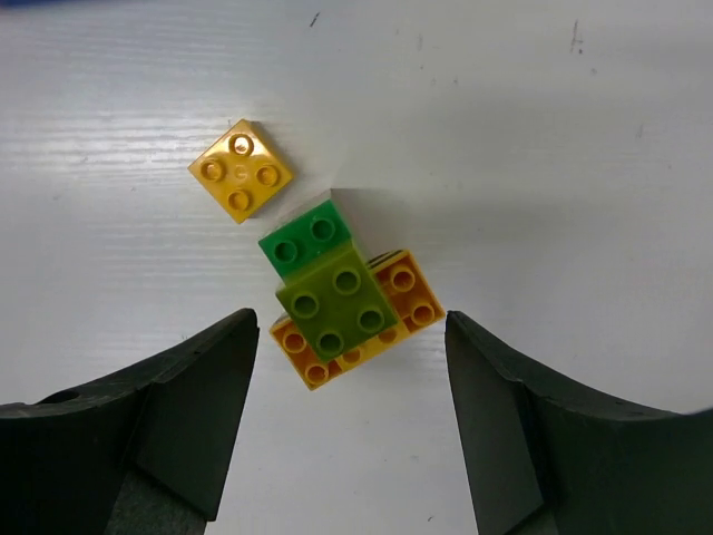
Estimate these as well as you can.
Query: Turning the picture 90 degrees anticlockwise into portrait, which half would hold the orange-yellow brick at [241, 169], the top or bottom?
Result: Bottom
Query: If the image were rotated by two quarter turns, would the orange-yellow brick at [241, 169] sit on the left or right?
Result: Right
